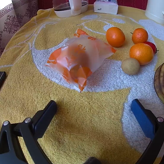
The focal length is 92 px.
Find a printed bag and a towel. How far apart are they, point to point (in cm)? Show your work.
Printed bag: pixel (76, 59), depth ≈ 10.0 cm
Towel: pixel (35, 102), depth ≈ 10.7 cm
Offset in the image plane ≈ 8.7 cm
Depth offset = 10.7 - 10.0 = 0.7 cm
Distance = √(offset in the image plane² + depth offset²) = √(8.7² + 0.7²) = 8.7 cm
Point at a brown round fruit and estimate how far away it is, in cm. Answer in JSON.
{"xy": [130, 66], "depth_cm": 11.9}
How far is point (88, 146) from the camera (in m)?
0.08
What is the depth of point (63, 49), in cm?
10.3
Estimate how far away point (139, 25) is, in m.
0.23
